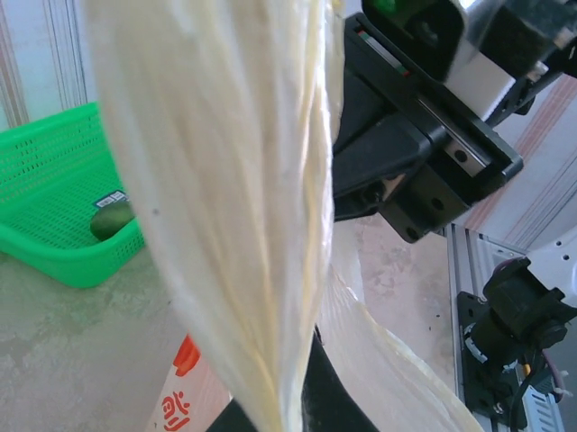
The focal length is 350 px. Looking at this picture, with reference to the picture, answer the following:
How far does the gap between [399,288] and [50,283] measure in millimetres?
489

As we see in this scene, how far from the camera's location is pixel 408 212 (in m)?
0.17

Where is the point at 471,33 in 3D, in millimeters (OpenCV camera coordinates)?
(52, -50, 97)

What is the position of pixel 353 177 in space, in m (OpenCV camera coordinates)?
(0.027, -0.014, 0.136)

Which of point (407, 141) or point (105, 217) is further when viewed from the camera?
point (105, 217)

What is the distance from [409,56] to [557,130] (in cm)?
64.6

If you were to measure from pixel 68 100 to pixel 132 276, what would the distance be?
39.4cm

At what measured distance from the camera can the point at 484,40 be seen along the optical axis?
0.10 m

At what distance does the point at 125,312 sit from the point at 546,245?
19.76 inches

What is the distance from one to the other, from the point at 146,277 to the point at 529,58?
0.47 m

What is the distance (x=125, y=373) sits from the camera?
366 millimetres

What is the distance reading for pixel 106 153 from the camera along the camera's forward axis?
2.119ft

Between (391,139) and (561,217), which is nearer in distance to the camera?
(391,139)

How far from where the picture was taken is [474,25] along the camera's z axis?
0.311ft

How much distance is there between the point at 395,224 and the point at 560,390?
48.3 centimetres

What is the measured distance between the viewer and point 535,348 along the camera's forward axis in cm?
40.4

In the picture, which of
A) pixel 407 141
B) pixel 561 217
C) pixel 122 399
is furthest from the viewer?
pixel 561 217

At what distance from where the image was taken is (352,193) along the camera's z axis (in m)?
0.17

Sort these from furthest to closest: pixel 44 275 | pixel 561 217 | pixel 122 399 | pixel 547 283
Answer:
pixel 561 217
pixel 44 275
pixel 547 283
pixel 122 399

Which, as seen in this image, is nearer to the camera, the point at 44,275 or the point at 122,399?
the point at 122,399

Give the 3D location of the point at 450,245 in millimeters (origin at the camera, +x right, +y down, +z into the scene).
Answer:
(321, 61, 679)

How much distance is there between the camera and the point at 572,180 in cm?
62.8

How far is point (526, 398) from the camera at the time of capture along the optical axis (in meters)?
0.45
